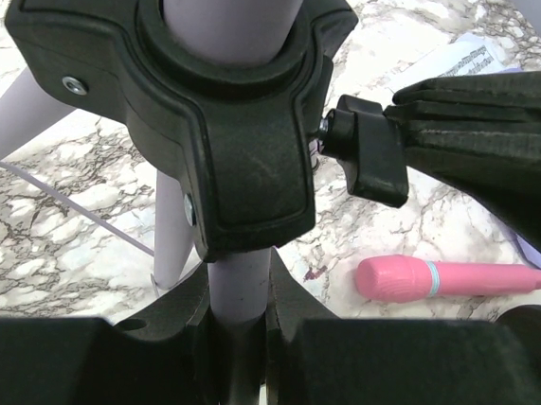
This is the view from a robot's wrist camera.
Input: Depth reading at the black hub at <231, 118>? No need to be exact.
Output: 2 inches.
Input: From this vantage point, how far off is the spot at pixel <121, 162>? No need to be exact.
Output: 13 inches.
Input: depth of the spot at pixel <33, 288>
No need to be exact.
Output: 11 inches.
